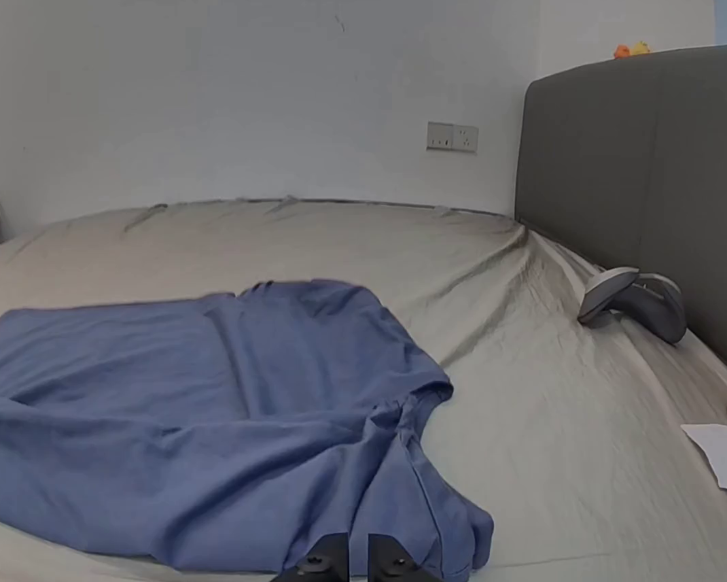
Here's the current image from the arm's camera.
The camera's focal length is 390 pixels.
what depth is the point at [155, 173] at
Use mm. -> 1306 millimetres
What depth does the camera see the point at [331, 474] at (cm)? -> 21.9 centimetres
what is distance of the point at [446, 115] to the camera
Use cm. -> 126.0 centimetres
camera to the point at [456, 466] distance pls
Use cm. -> 25.3 centimetres
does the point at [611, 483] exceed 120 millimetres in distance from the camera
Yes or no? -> yes
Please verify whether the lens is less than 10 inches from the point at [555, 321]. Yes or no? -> no
